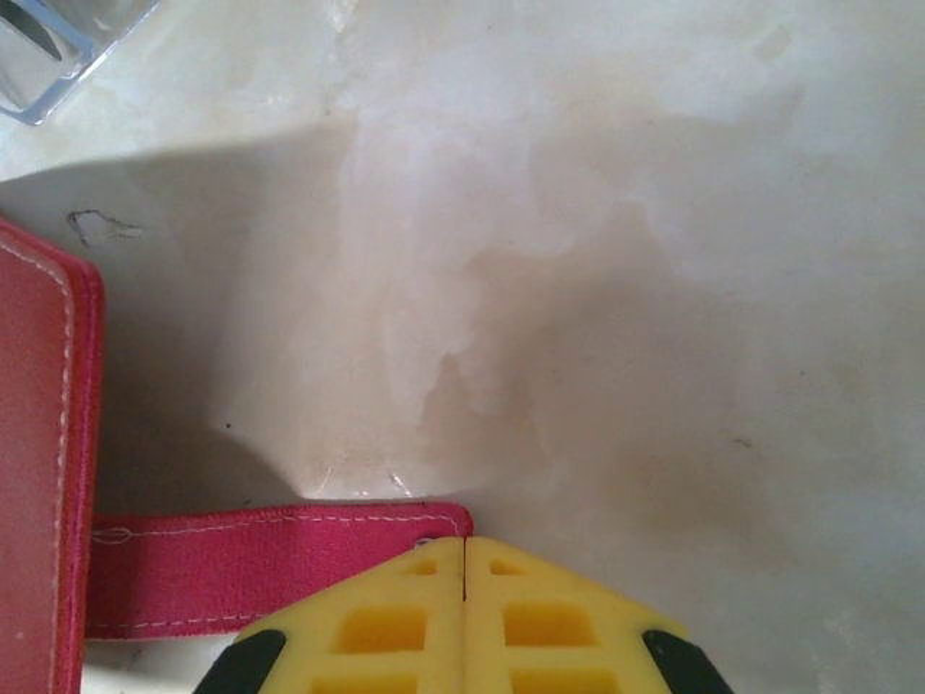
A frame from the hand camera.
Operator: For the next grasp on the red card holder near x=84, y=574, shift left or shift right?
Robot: left
